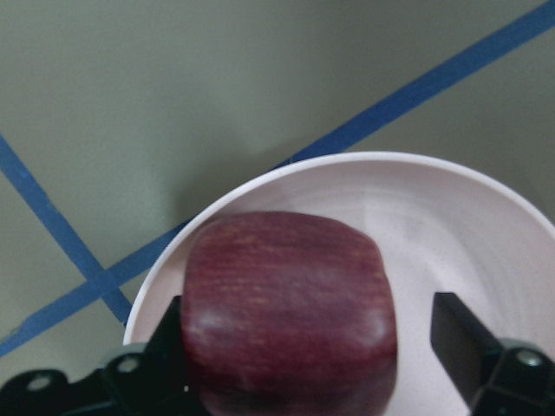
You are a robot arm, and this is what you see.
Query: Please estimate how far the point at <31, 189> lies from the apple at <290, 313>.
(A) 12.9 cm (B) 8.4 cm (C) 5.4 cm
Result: A
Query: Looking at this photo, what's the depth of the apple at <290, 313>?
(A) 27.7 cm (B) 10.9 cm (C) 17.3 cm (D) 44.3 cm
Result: B
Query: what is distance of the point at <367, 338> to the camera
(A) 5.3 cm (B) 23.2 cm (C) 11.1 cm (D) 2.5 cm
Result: C
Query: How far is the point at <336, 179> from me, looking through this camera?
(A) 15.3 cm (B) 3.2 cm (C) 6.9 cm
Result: A
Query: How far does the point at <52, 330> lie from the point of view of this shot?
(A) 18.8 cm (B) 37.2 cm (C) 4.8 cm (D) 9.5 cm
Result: A
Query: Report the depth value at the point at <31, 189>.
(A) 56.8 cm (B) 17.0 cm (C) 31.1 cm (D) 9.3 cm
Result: B
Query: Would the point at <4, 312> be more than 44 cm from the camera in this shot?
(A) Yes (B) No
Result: B
